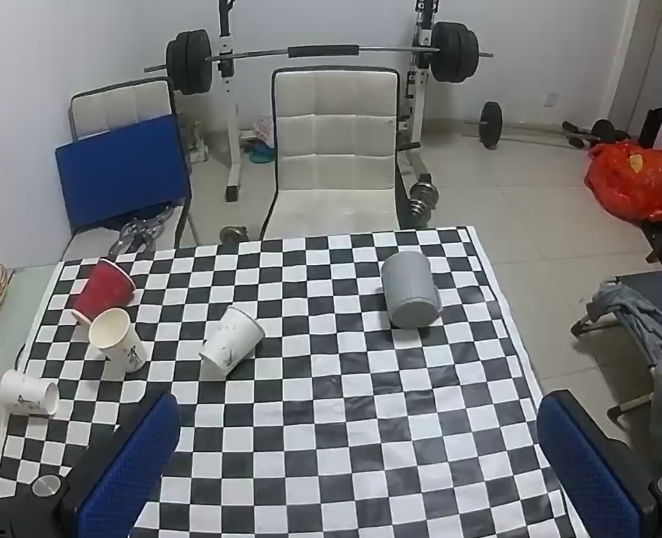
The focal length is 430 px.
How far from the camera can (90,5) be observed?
1284 millimetres

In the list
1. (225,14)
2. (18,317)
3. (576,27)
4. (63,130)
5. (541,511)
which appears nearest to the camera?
(541,511)

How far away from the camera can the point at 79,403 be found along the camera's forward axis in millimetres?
586

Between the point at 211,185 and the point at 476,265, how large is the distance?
177.4cm

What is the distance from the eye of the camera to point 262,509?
0.490 meters

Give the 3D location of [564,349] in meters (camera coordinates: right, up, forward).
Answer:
(0.899, -0.317, 1.473)

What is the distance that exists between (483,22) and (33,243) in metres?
2.429

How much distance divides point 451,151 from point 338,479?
2291mm

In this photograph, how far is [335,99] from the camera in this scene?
1282mm

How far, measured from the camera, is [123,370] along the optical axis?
2.063 ft

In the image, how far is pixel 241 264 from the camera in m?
0.795

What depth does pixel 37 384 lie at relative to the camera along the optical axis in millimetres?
546

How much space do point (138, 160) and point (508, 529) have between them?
4.696 feet

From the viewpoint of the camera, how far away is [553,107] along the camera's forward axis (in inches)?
99.10

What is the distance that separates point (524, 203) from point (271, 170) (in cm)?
137.8

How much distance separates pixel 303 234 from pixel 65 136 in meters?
0.934

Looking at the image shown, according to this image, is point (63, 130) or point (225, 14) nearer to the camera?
point (63, 130)

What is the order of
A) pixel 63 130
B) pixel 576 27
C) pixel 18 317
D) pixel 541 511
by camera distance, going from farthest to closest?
1. pixel 576 27
2. pixel 63 130
3. pixel 18 317
4. pixel 541 511

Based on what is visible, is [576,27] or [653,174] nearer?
[653,174]

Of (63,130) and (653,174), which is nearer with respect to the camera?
(63,130)

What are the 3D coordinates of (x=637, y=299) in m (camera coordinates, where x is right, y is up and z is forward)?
(1.099, -0.110, 1.262)

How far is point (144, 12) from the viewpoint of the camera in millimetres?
1809

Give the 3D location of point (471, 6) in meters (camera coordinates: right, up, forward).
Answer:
(0.763, 1.475, 1.996)
